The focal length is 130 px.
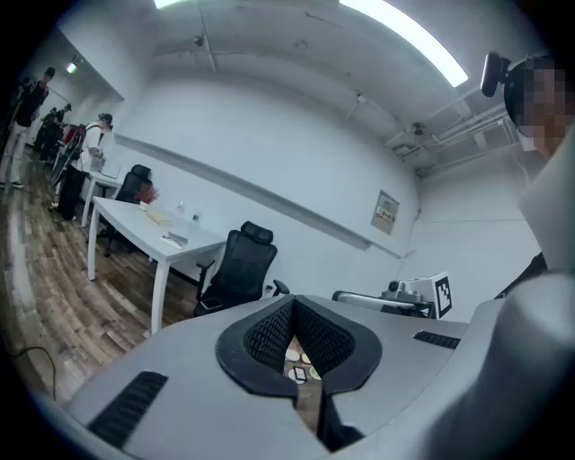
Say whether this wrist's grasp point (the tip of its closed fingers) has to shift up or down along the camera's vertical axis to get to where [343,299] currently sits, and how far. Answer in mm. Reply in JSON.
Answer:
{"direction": "down", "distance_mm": 31}

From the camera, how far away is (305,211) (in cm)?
167.5

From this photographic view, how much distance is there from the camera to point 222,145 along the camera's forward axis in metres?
1.378

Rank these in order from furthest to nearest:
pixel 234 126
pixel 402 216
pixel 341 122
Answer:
pixel 402 216
pixel 341 122
pixel 234 126

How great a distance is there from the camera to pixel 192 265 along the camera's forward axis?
1.522m

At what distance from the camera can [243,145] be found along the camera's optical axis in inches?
55.70

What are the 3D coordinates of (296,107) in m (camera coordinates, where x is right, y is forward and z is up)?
(0.078, 1.492, 1.666)

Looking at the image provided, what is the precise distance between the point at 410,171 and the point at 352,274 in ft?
6.695

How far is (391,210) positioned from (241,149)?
218.7 centimetres

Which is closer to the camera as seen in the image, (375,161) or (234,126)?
(234,126)

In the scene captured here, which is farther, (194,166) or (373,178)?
(373,178)

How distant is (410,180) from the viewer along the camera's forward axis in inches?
70.79

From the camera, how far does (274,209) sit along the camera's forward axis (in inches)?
63.94

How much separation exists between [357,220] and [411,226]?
3.755ft

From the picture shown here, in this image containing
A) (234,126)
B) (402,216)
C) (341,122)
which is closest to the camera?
(234,126)

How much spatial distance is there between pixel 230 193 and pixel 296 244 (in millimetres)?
1030

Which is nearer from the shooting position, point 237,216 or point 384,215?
point 237,216

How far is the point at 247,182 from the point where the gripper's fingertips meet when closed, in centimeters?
154.2

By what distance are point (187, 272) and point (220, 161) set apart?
1489mm

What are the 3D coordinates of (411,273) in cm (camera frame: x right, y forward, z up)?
(180.8, 157.0, -66.5)

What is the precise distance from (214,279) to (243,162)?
1.274 meters

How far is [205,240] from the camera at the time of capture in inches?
44.28

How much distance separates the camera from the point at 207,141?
134.7 centimetres

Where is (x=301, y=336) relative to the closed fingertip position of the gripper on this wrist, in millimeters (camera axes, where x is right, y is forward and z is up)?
(1, -21, -30)

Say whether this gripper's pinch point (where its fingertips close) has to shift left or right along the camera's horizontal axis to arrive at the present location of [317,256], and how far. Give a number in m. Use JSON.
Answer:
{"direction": "right", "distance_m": 0.341}

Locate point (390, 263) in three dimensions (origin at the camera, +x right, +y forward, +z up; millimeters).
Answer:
(1551, 1800, -540)

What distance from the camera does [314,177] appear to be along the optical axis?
5.059 feet
